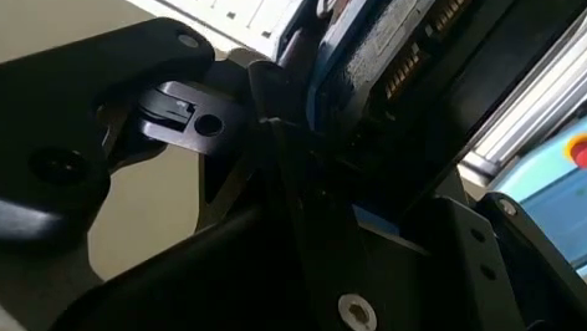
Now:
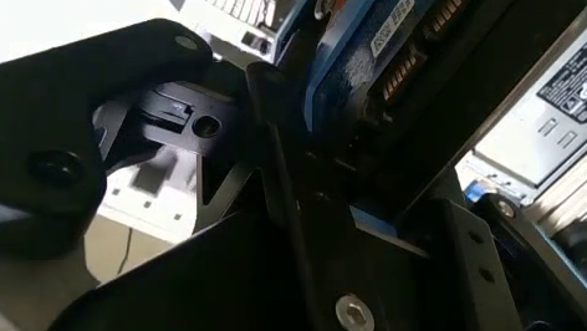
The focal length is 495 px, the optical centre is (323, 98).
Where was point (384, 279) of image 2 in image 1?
on the gripper
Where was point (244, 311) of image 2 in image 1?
on the gripper
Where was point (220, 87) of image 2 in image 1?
on the gripper
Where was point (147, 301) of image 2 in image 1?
on the gripper
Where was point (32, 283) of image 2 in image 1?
on the gripper
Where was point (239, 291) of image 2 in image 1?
on the gripper
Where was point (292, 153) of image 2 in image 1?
on the gripper
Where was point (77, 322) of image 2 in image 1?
on the gripper
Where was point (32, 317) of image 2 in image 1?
on the gripper
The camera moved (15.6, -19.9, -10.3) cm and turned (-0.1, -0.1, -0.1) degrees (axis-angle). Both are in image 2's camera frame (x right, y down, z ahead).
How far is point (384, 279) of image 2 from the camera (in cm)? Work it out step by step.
In image 1: it moves with the camera, so can't triangulate
Depth by eye ~ 8.7 cm
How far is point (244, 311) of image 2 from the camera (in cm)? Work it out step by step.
In image 1: it moves with the camera, so can't triangulate
Depth by eye ~ 6.8 cm
